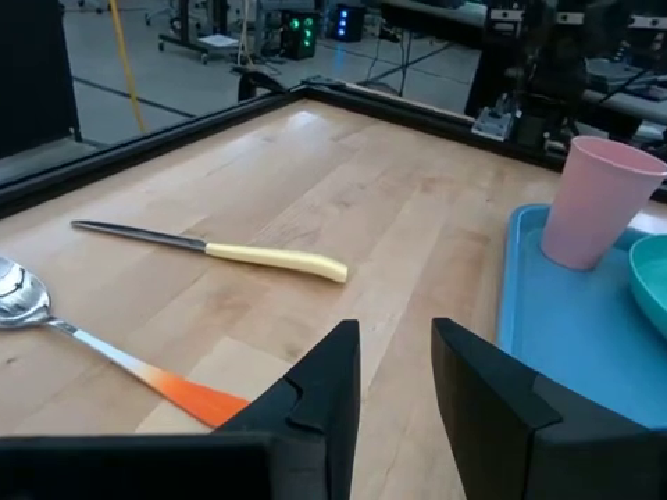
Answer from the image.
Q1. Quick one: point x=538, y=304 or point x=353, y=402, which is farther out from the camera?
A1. Point x=538, y=304

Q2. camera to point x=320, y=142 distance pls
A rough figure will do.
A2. 61 cm

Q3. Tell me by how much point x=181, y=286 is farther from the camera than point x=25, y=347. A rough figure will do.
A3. 6 cm

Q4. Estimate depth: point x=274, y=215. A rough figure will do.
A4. 42 cm

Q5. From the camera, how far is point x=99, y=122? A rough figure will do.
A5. 254 cm

